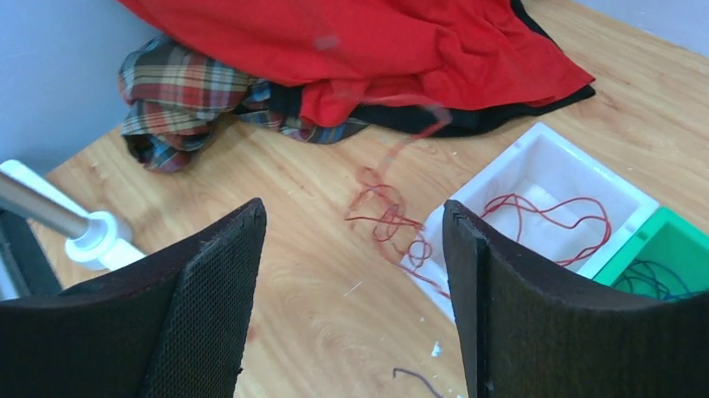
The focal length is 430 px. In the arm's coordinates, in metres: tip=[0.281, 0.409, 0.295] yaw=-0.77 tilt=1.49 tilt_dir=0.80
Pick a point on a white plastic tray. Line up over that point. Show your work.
White plastic tray: at (544, 170)
Going straight down, the gripper lands at: (400, 364)
Error right in the picture: about 0.150 m
Error up in the picture: about 0.165 m
Picture right, in the arm's axes = (cos(yaw), sin(yaw)) = (cos(-0.77), sin(-0.77)) = (0.718, -0.696)
Picture up, in the arm's axes = (-sin(yaw), cos(yaw)) = (0.696, 0.718)
Move = error right * picture right + error up * picture up = 0.150 * (0.718, -0.696) + 0.165 * (0.696, 0.718) = (0.223, 0.014) m
New position = tip + move = (0.281, 0.409) + (0.223, 0.014) = (0.504, 0.423) m
Length of the move = sqrt(0.223^2 + 0.014^2) = 0.223 m
Lined up before the move (within 0.02 m)? 0.223 >= 0.02, so no
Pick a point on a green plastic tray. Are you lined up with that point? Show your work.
Green plastic tray: at (669, 242)
Going straight down, the gripper lands at: (400, 364)
Error right in the picture: about 0.225 m
Error up in the picture: about 0.074 m
Picture right, in the arm's axes = (cos(yaw), sin(yaw)) = (cos(-0.77), sin(-0.77)) = (0.718, -0.696)
Picture up, in the arm's axes = (-sin(yaw), cos(yaw)) = (0.696, 0.718)
Move = error right * picture right + error up * picture up = 0.225 * (0.718, -0.696) + 0.074 * (0.696, 0.718) = (0.213, -0.103) m
New position = tip + move = (0.281, 0.409) + (0.213, -0.103) = (0.494, 0.306) m
Length of the move = sqrt(0.213^2 + (-0.103)^2) = 0.237 m
Lined up (within 0.02 m)? 0.237 >= 0.02, so no
